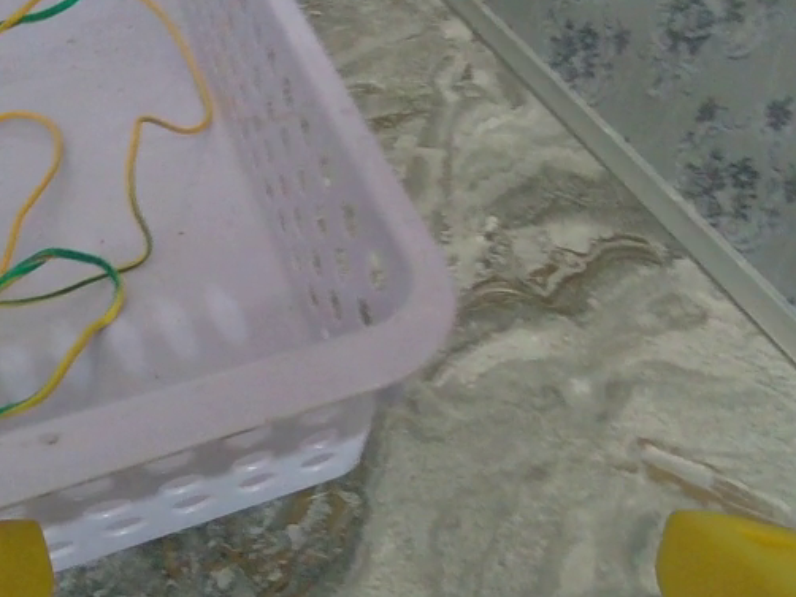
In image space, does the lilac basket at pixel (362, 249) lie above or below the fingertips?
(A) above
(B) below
A
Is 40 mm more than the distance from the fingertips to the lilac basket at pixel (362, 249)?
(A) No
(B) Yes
A
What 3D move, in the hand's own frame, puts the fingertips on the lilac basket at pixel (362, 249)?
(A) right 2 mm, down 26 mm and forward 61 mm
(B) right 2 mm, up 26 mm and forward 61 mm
B
